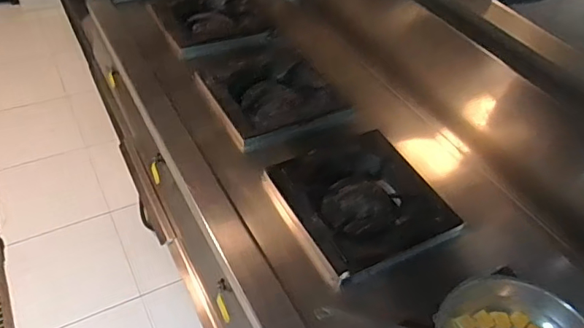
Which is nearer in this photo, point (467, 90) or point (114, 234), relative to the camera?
point (467, 90)

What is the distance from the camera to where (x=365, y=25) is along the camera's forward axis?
1.535 metres

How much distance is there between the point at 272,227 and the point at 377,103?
663 millimetres

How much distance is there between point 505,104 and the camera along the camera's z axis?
113.2cm

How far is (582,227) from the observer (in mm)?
1037

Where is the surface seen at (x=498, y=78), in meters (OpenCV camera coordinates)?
(0.481, -0.200, 1.124)

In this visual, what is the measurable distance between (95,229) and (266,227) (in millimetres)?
1069

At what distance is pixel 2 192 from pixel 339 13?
4.709ft

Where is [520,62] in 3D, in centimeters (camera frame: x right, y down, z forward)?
(47.7, -21.3, 100.9)

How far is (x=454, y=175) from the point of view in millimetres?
1153

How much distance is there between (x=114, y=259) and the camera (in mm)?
1700

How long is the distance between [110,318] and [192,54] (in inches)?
35.02

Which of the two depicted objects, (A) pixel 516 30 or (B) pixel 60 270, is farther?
(B) pixel 60 270

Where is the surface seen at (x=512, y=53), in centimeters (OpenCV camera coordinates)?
(46.2, -23.2, 100.9)

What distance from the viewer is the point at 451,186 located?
3.834ft

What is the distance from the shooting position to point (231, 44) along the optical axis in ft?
4.529

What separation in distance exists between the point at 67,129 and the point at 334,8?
1.277m

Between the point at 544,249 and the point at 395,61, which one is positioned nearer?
the point at 544,249

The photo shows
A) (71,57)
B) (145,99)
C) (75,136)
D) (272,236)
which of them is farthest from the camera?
(71,57)

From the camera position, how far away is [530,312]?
31.00 inches

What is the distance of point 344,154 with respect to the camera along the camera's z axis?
3.492 ft

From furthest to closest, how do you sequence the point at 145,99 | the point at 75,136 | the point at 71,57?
the point at 71,57 > the point at 75,136 > the point at 145,99

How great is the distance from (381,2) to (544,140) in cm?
64.3
